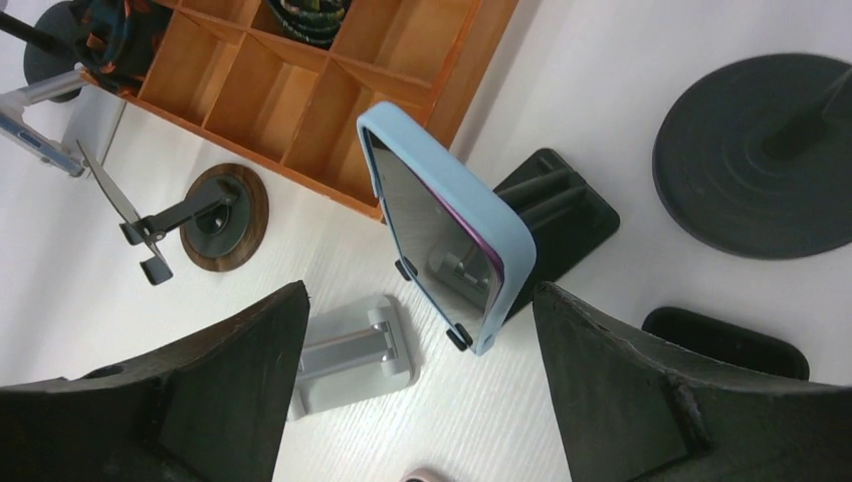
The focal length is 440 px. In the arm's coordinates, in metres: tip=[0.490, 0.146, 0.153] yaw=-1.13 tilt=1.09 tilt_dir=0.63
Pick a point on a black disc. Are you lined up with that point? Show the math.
Black disc: pixel (765, 206)
Where the gripper would land if lowered vertically: (456, 297)
Gap right in the picture ≈ 0.147 m
Gap up in the picture ≈ 0.048 m
Picture right, in the arm's axes = (cos(yaw), sin(yaw)) = (cos(-1.13), sin(-1.13)) = (0.427, -0.904)
Picture up, in the arm's axes = (-sin(yaw), cos(yaw)) = (0.904, 0.427)
Move = gap right · picture right + gap up · picture up = 0.147 · (0.427, -0.904) + 0.048 · (0.904, 0.427) = (0.106, -0.112) m
New position = tip + move = (0.490, 0.146) + (0.106, -0.112) = (0.596, 0.034) m
Distance to move = √(0.106² + (-0.112)²) = 0.154 m
Lined up (within 0.02 m)? 0.154 ≥ 0.02, so no
